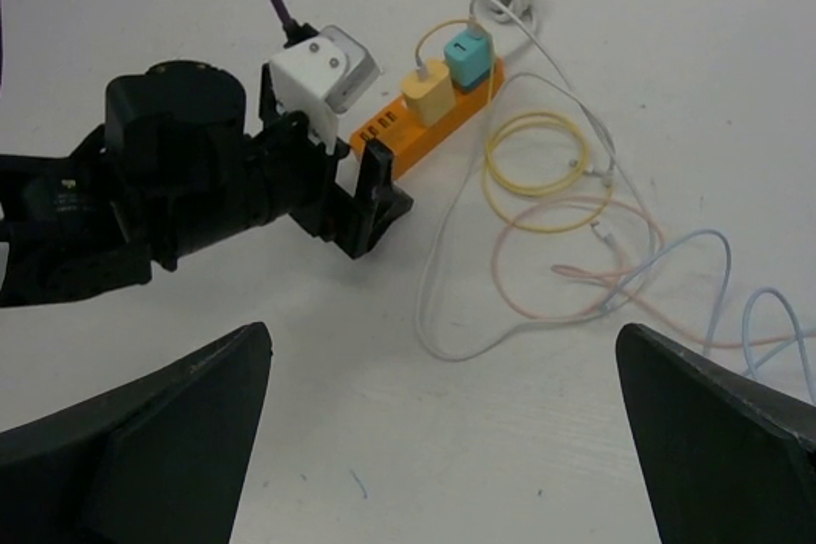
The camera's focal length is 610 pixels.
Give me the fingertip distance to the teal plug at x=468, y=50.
Approximately 41.3 centimetres
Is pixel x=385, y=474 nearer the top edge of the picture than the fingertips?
No
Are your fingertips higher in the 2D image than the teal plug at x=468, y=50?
No
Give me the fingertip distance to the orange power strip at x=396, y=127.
Approximately 42.3 centimetres
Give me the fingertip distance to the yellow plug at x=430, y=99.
Approximately 39.7 centimetres
